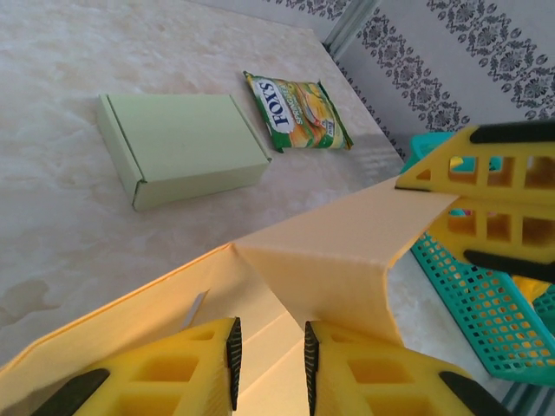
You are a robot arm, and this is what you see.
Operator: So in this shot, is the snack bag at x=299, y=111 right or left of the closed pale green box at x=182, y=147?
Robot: Right.
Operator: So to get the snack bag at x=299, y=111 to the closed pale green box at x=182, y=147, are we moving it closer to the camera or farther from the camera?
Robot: Closer.
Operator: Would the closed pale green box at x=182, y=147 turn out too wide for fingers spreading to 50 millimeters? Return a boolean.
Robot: True
